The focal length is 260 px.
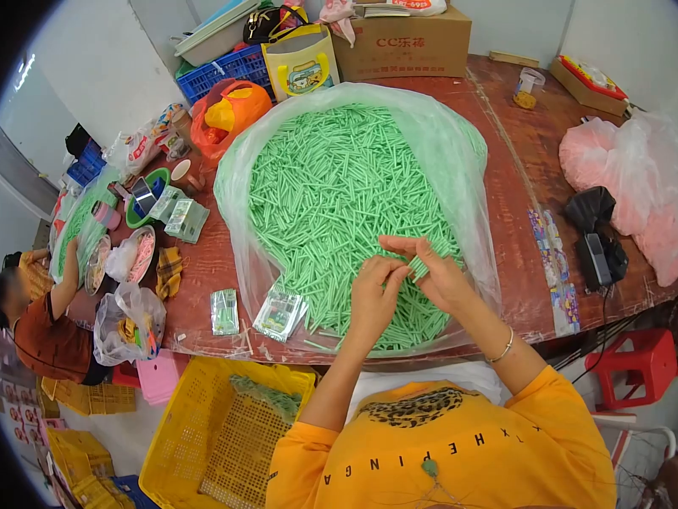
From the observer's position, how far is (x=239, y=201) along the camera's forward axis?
475mm

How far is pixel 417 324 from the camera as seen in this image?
0.448 m

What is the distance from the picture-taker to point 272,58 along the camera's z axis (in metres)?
0.561

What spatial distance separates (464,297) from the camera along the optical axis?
0.331 m

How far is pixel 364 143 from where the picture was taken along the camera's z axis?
0.544 meters

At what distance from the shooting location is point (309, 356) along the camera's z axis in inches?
19.13

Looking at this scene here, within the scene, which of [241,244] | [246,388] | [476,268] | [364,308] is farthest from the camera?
[246,388]

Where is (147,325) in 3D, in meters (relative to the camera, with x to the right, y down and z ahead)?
(-0.515, 0.176, 0.533)

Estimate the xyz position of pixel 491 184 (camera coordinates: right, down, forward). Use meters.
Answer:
(0.386, -0.187, 0.572)

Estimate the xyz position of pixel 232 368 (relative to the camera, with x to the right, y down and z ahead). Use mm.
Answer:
(-403, 409, 841)

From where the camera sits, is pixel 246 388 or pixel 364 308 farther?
pixel 246 388

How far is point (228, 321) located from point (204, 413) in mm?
481

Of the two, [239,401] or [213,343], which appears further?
[239,401]

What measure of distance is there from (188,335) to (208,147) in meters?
0.548

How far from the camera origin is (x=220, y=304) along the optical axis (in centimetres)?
55.0

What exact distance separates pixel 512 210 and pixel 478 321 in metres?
0.371

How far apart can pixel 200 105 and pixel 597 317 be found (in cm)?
127.5

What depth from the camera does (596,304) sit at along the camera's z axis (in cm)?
40.3

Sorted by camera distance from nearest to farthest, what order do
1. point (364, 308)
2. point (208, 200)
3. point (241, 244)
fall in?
point (364, 308) → point (241, 244) → point (208, 200)

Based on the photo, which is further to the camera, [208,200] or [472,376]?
[208,200]

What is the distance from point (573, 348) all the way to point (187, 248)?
66.95 inches

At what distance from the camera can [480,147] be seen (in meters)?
0.479

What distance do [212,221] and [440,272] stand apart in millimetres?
629
